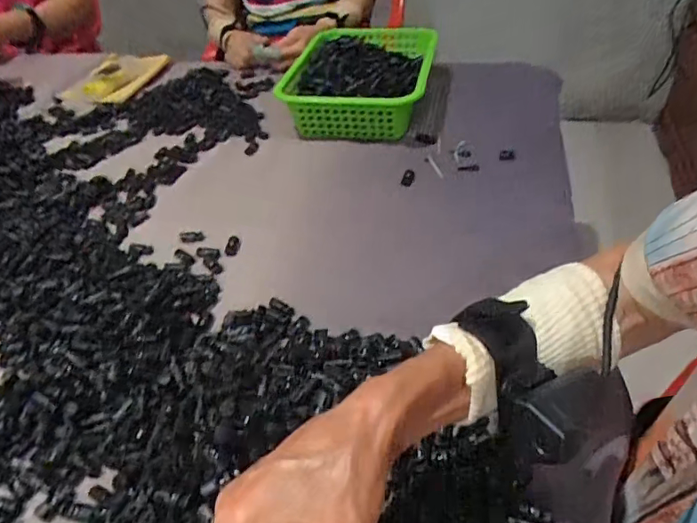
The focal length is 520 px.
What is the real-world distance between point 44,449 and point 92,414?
0.043 meters

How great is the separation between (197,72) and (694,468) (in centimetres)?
96.7

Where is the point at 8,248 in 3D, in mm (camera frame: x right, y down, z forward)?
(-401, -15, 608)

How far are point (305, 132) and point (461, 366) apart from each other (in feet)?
1.965

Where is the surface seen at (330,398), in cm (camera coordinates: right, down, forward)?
(-1.4, 10.6, 39.8)

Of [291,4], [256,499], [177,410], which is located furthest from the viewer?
[291,4]

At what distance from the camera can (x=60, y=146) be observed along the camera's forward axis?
0.835 metres

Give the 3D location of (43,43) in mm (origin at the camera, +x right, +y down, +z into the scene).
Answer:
(-713, -509, 1203)

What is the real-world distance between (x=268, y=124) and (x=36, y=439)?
57.9 cm

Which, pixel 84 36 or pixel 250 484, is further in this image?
pixel 84 36

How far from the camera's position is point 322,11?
45.92 inches

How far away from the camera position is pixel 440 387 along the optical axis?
26.9 cm

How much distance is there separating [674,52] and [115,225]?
5.507 feet

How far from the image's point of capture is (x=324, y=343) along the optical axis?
47.4 centimetres

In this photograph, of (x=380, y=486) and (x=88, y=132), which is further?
(x=88, y=132)

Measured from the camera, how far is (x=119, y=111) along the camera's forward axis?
0.918 meters

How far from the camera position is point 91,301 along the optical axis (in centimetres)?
50.2

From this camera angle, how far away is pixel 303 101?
73.4cm

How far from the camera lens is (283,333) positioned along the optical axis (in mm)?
496

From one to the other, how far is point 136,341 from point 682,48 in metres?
1.760

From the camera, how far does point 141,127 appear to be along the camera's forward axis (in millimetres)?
842

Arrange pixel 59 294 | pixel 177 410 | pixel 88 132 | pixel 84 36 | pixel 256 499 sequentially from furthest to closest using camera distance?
pixel 84 36 > pixel 88 132 > pixel 59 294 > pixel 177 410 > pixel 256 499
